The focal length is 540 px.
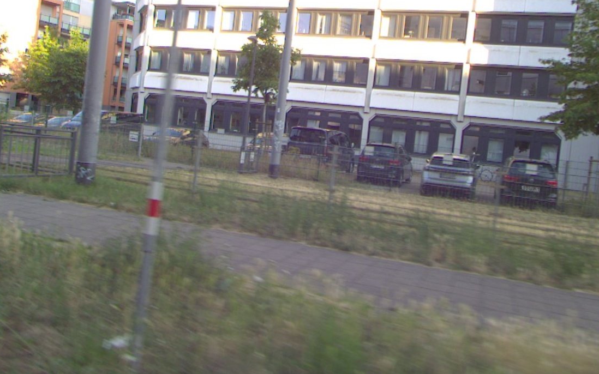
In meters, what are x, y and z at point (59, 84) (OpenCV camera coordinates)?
(-21.28, -8.75, 46.58)

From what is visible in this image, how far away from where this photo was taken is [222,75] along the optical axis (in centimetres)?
3953

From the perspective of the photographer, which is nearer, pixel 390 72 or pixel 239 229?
pixel 239 229

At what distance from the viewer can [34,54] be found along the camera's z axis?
195ft

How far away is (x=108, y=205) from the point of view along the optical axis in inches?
327

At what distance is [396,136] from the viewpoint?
3579 centimetres

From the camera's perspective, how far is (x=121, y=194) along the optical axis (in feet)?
30.8

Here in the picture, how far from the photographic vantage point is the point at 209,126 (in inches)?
1572

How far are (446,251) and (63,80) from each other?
146 feet

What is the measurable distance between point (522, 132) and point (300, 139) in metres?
16.5

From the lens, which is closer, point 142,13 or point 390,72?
point 390,72

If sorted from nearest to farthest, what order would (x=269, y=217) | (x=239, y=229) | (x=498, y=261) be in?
1. (x=498, y=261)
2. (x=239, y=229)
3. (x=269, y=217)

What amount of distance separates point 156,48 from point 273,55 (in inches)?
959

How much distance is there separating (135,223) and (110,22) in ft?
13.1

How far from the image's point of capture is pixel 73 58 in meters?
46.1

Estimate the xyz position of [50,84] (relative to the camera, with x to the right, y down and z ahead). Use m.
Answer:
(-21.40, -8.46, 45.24)

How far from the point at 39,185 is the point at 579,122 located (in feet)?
52.7

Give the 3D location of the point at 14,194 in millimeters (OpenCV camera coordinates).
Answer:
(-4664, 122, 8711)

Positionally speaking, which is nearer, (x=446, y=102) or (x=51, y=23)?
(x=446, y=102)

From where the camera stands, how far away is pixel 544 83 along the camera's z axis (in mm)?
32490

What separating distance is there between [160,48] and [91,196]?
3481 cm

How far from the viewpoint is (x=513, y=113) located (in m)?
32.7

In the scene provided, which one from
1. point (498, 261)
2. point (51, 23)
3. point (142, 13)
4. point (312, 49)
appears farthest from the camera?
point (51, 23)
